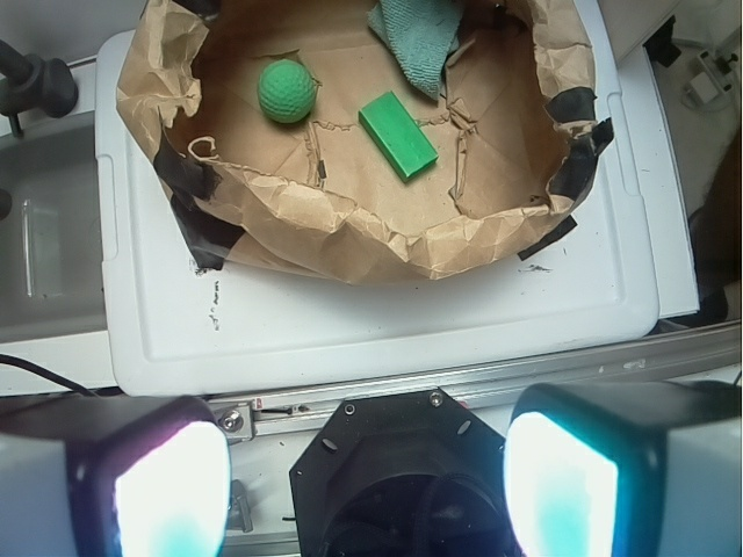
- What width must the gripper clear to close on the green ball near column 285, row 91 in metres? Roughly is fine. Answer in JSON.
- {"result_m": 0.04}
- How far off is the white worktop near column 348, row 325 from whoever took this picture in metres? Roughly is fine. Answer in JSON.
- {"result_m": 0.28}
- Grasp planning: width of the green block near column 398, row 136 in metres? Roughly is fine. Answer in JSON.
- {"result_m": 0.03}
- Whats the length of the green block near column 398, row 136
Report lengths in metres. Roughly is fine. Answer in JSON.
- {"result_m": 0.06}
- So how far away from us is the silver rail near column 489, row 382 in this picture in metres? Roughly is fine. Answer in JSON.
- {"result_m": 0.27}
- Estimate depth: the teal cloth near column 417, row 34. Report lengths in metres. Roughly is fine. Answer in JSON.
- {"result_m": 0.26}
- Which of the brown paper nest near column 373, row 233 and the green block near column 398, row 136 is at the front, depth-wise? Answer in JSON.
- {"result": "brown paper nest"}
